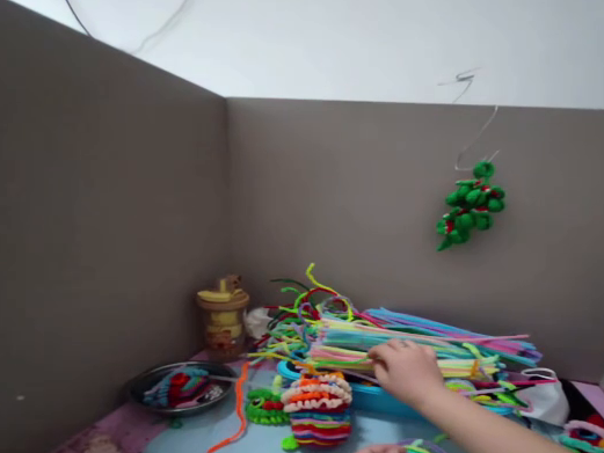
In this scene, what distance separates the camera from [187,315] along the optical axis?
71.0cm

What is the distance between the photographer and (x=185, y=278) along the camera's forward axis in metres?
0.71

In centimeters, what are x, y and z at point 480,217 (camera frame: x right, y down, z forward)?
(26.8, -1.9, 54.1)

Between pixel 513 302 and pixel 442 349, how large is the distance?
28.1cm

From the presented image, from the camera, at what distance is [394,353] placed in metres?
0.42

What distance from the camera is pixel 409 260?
762 millimetres

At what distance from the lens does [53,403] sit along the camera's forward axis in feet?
1.81

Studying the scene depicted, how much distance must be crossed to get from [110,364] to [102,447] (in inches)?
9.08

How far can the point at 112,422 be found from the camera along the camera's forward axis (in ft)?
1.51

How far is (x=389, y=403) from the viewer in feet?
1.66

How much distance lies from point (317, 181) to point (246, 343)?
443 mm

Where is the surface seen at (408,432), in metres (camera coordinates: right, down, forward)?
(0.151, 0.390, 0.433)

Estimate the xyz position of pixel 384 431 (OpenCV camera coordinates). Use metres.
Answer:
(0.116, 0.385, 0.433)

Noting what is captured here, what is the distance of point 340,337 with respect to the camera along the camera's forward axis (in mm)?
527

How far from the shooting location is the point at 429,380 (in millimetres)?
381
